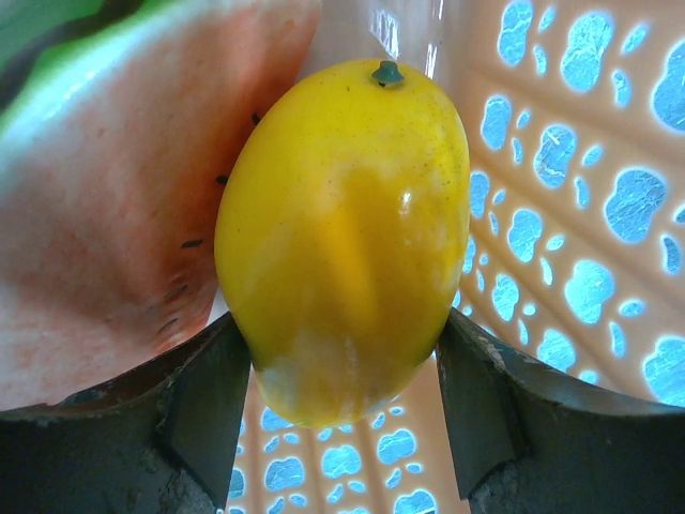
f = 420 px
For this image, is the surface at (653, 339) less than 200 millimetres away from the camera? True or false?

True

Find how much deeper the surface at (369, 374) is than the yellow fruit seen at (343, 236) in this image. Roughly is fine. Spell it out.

Twenty-one millimetres

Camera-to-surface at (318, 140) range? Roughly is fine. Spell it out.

Ninety-one millimetres

